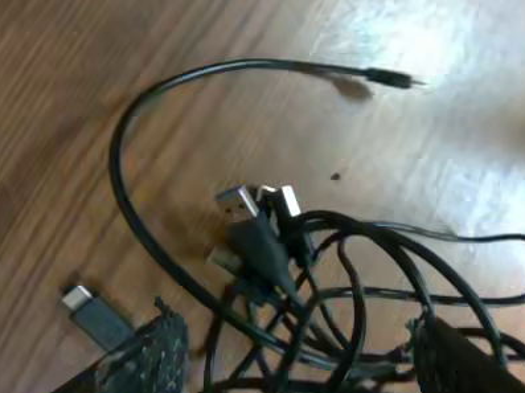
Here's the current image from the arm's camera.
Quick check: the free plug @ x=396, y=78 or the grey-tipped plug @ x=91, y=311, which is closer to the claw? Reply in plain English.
The grey-tipped plug is the closer one.
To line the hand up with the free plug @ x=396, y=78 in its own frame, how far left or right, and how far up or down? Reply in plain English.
The alignment correction needed for the free plug @ x=396, y=78 in gripper coordinates is 44 mm right and 25 mm up.
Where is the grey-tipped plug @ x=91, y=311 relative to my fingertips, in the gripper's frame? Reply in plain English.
You'd move 80 mm left, 39 mm down and 50 mm forward.
